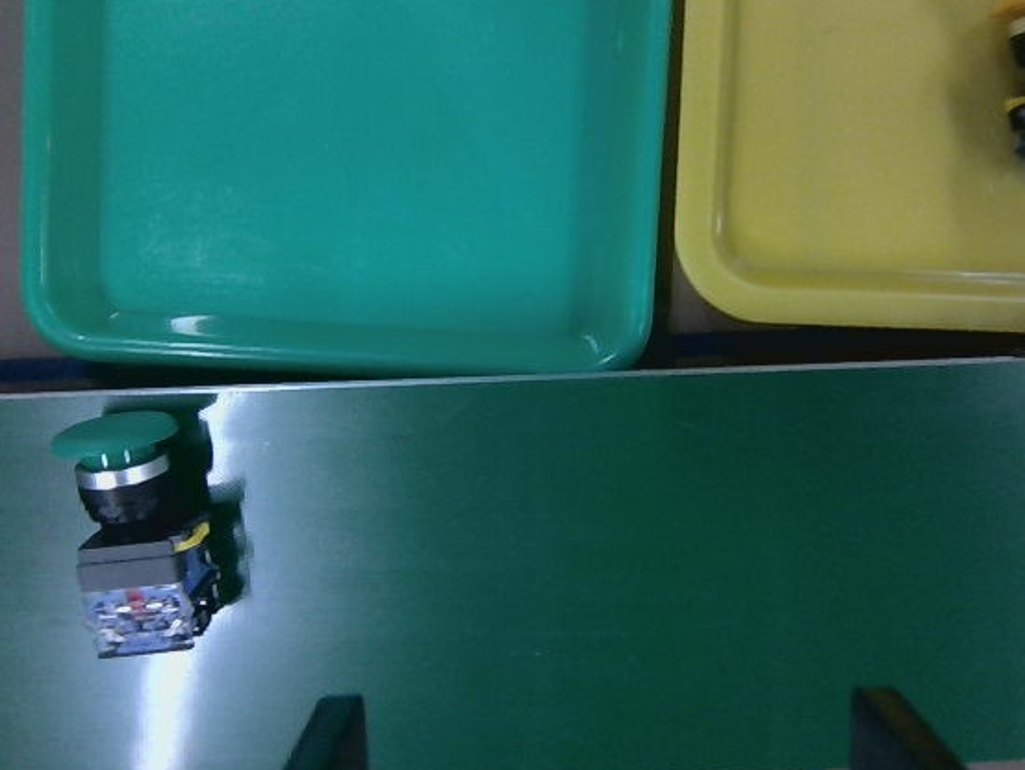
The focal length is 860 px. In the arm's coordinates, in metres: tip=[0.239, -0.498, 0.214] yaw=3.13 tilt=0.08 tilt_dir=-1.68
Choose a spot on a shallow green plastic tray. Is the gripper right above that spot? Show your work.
Shallow green plastic tray: at (380, 166)
Spot straight below the gripper: (571, 554)
Offset right in the image ≈ -0.074 m
Offset up in the image ≈ 0.153 m
Image right, in the arm's axes = (cos(yaw), sin(yaw)) = (cos(3.13), sin(3.13)) = (-1.000, 0.012)
Image up, in the arm's axes = (-sin(yaw), cos(yaw)) = (-0.012, -1.000)
Move = offset right * image right + offset up * image up = -0.074 * (-1.000, 0.012) + 0.153 * (-0.012, -1.000) = (0.072, -0.154) m
New position = tip + move = (0.239, -0.498) + (0.072, -0.154) = (0.311, -0.652) m
Distance to move = sqrt(0.072^2 + (-0.154)^2) = 0.170 m
Lined up (within 0.02 m)? 0.170 >= 0.02, so no
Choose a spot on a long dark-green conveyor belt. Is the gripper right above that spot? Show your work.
Long dark-green conveyor belt: at (616, 574)
Spot straight below the gripper: (571, 554)
Offset right in the image ≈ 0.016 m
Offset up in the image ≈ -0.008 m
Image right, in the arm's axes = (cos(yaw), sin(yaw)) = (cos(3.13), sin(3.13)) = (-1.000, 0.012)
Image up, in the arm's axes = (-sin(yaw), cos(yaw)) = (-0.012, -1.000)
Move = offset right * image right + offset up * image up = 0.016 * (-1.000, 0.012) + (-0.008) * (-0.012, -1.000) = (-0.016, 0.008) m
New position = tip + move = (0.239, -0.498) + (-0.016, 0.008) = (0.223, -0.490) m
Distance to move = sqrt((-0.016)^2 + 0.008^2) = 0.018 m
Lined up (within 0.02 m)? 0.018 < 0.02, so yes
